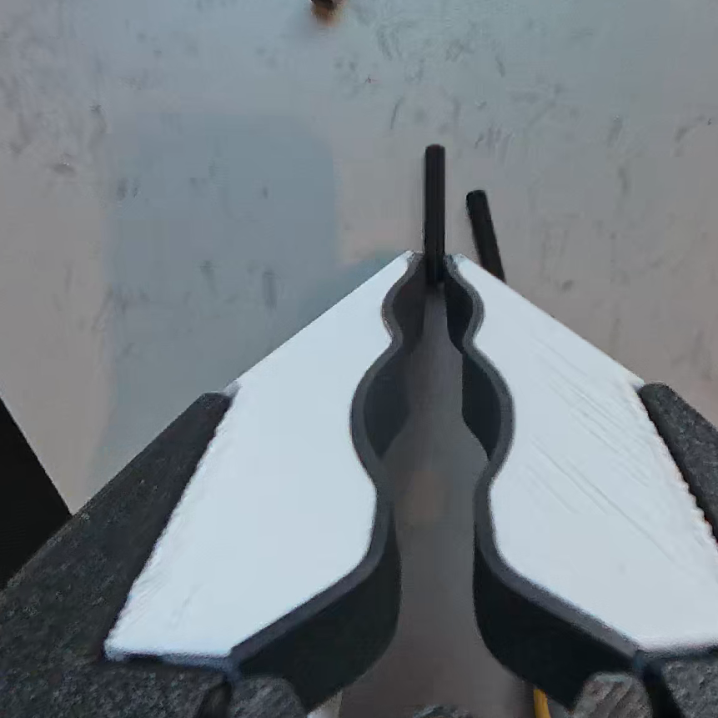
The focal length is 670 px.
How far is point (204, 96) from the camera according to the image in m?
0.152

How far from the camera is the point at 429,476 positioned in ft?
0.509

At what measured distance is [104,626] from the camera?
0.070 metres

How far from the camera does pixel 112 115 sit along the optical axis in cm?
15.1

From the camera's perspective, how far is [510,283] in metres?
0.154

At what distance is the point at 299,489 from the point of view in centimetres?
8.3

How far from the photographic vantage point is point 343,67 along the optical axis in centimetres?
15.2

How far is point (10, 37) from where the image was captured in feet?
0.494

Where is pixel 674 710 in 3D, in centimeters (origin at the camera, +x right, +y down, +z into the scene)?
(2.8, 3.1, 5.7)

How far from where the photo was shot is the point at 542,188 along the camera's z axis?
0.153m
